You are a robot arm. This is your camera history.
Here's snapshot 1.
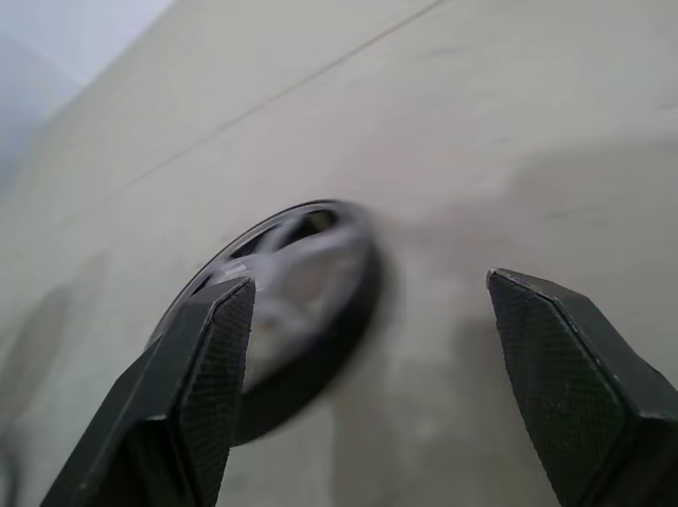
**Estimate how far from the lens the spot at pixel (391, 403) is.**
11.6 centimeters

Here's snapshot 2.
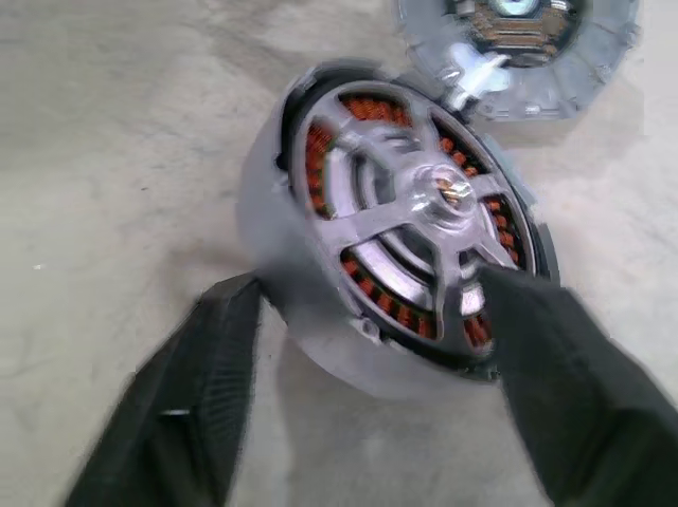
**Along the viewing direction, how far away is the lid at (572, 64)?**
15.2 centimeters

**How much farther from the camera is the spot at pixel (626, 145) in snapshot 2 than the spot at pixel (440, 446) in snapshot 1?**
8.3 centimeters

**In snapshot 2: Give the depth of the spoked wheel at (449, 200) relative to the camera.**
11.3 centimeters

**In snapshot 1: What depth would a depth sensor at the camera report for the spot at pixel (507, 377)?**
9.9 centimeters

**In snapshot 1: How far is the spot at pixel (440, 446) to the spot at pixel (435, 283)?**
4.7 centimeters

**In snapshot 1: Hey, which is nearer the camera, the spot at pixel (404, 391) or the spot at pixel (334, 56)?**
The spot at pixel (404, 391)

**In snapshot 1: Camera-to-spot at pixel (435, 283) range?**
12.7 centimeters

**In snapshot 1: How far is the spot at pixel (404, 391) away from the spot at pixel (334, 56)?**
20.7 centimeters

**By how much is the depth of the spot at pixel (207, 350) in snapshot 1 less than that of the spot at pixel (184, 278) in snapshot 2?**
5.7 centimeters

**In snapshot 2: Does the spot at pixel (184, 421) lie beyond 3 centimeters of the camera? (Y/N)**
Y

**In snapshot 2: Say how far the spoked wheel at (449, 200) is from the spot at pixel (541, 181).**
7.7 centimeters

